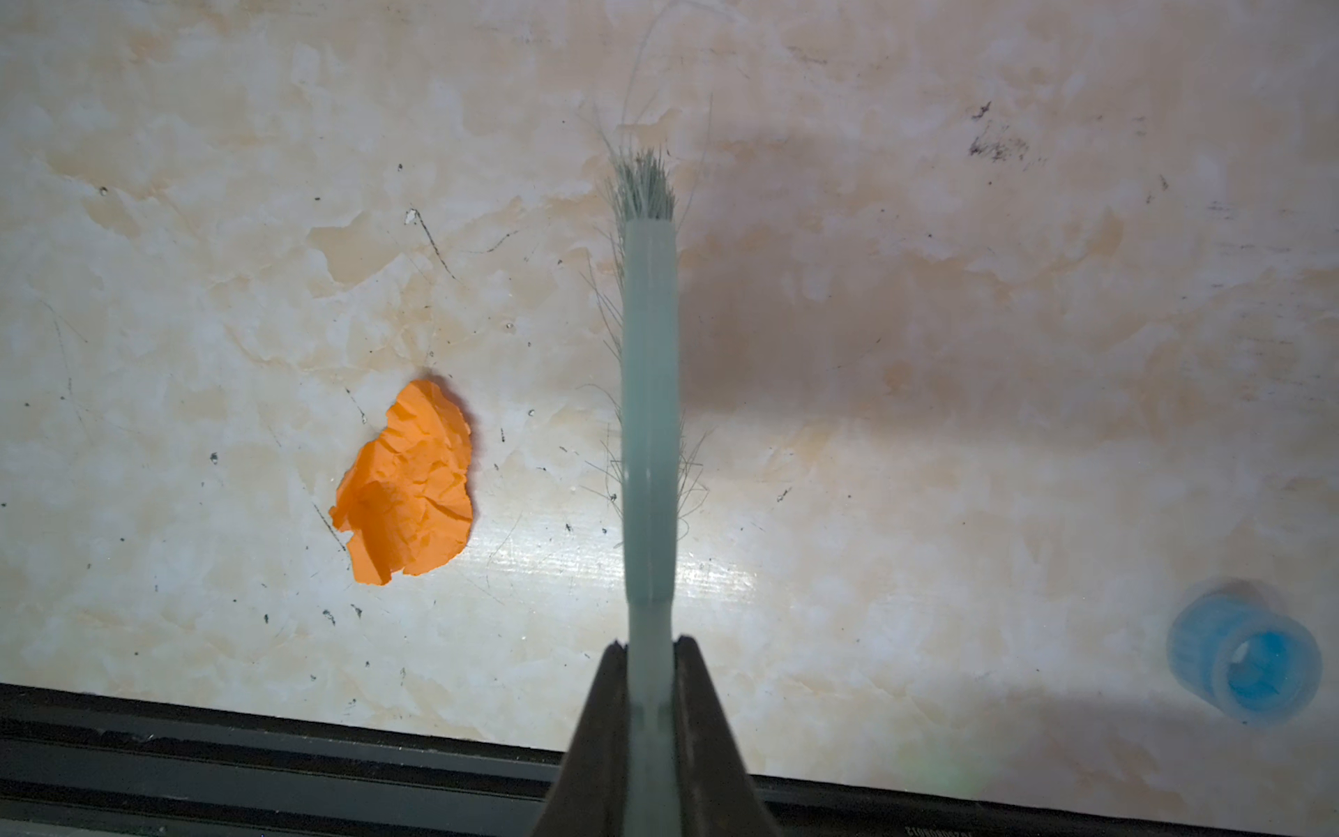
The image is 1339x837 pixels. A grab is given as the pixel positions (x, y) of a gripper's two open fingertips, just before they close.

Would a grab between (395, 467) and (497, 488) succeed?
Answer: No

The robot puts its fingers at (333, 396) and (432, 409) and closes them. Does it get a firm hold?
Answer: No

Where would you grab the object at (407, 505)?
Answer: [[333, 466], [496, 466]]

